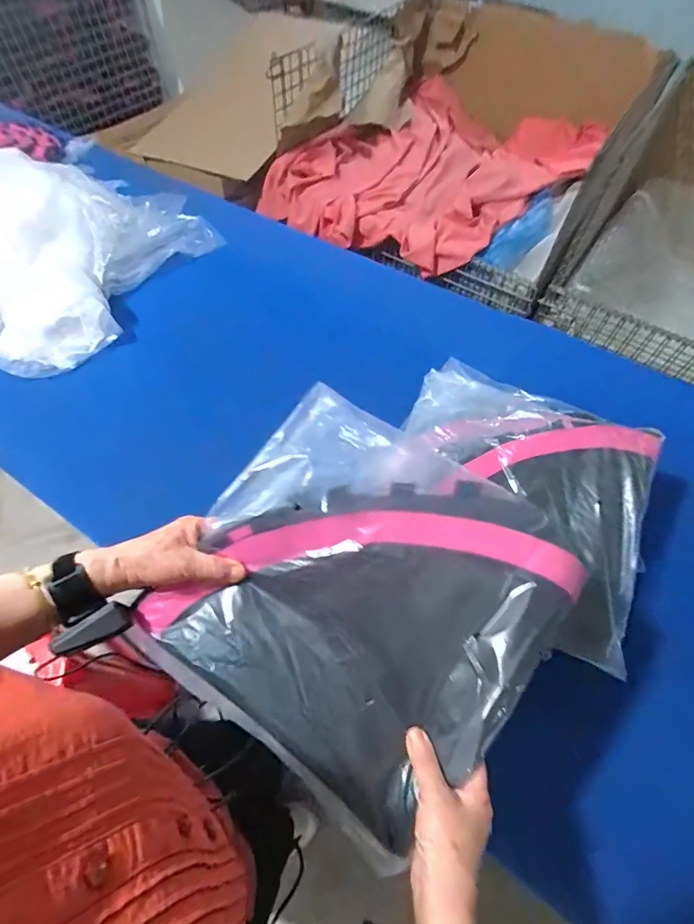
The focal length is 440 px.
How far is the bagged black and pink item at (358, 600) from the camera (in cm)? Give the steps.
Opposite edges: (535, 507), (314, 799)
Real span ≈ 41.4 cm
Span in the image = √((535 − 314)² + (799 − 507)²) = 366 px
Depth = focal length × real span / span in the image = 440 × 41.4 / 366 = 49.8 cm
